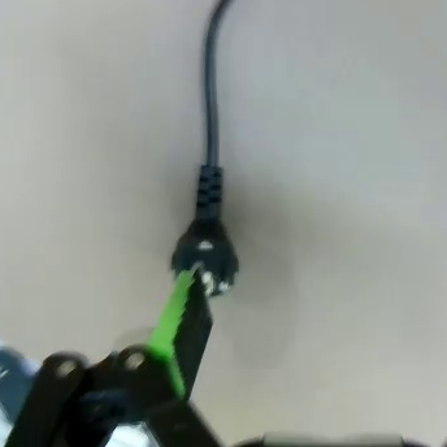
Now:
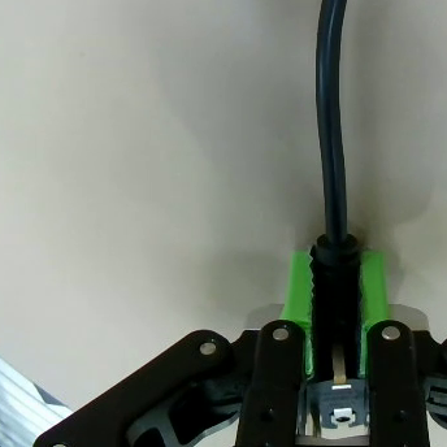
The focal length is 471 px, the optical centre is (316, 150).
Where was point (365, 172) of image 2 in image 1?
[228, 132]
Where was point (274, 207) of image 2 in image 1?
[183, 163]
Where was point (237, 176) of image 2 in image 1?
[160, 149]
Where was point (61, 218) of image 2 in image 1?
[57, 204]
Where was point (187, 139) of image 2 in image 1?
[131, 134]
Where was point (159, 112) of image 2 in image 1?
[114, 121]
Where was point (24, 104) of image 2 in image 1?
[32, 133]
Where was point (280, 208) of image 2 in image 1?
[186, 164]
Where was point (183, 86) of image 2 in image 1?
[126, 104]
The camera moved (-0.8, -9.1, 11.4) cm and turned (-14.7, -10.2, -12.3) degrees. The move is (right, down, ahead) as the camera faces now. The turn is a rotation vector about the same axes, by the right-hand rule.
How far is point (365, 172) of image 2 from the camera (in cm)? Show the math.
Match in image 1: (228, 132)
Lens distortion: small
Corrected for the turn = (228, 132) rotated by (14.7, 10.2, 12.3) degrees = (330, -1)
Disparity in y = -1 − 172 = -173 px
Pixels from centre = -1 − 150 = -151 px
Depth = (focal length × move down − pixels from centre × move ahead) / disparity = (471 × (-9.1) − (-151) × 11.4) / (-173) = (-4286.1 − (-1721.4)) / (-173) = -2564.7 / (-173) = 14.8 cm
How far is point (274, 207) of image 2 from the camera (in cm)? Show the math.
Match in image 1: (183, 163)
Lens distortion: small
Corrected for the turn = (183, 163) rotated by (14.7, 10.2, 12.3) degrees = (280, 22)
Disparity in y = 22 − 207 = -185 px
Pixels from centre = 22 − 150 = -128 px
Depth = (focal length × move down − pixels from centre × move ahead) / disparity = (471 × (-9.1) − (-128) × 11.4) / (-185) = (-4286.1 − (-1459.2)) / (-185) = -2826.9 / (-185) = 15.3 cm
